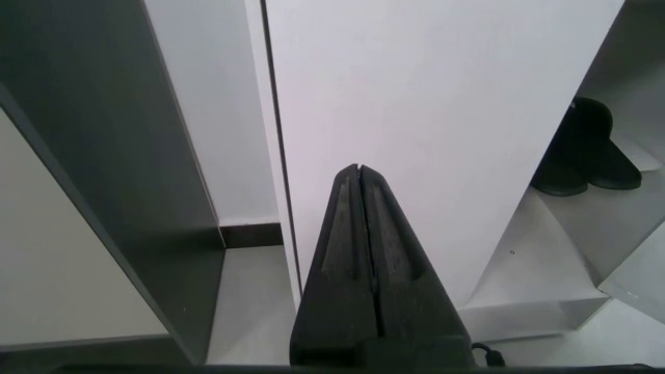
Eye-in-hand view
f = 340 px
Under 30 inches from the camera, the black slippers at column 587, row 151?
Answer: Yes.
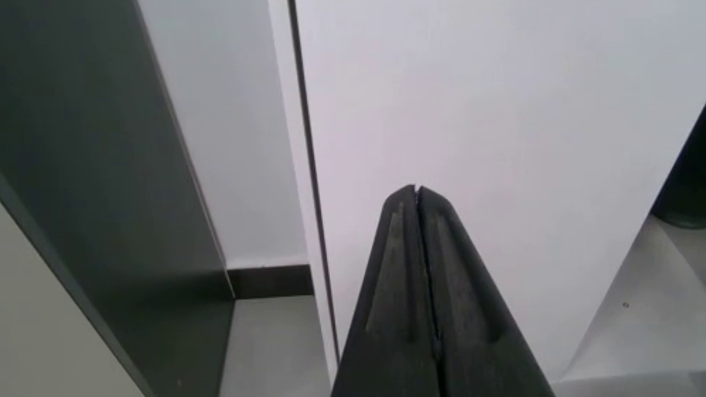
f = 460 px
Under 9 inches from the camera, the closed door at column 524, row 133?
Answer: No.
